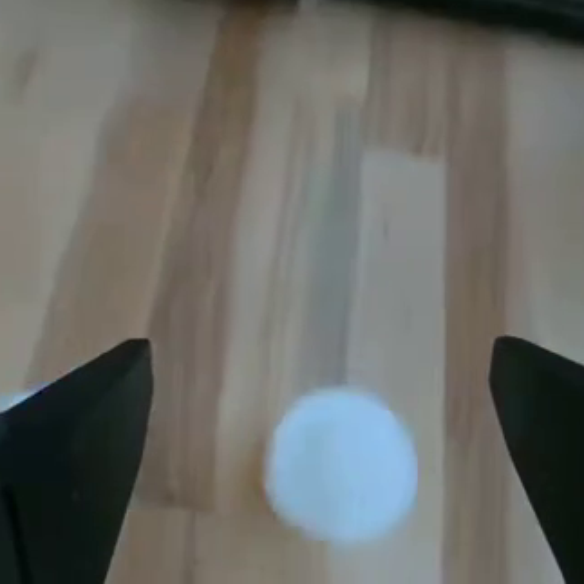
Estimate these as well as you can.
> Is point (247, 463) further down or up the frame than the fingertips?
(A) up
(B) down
B
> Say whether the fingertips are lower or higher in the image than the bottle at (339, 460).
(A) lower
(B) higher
B
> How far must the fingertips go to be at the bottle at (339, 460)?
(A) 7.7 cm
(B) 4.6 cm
A
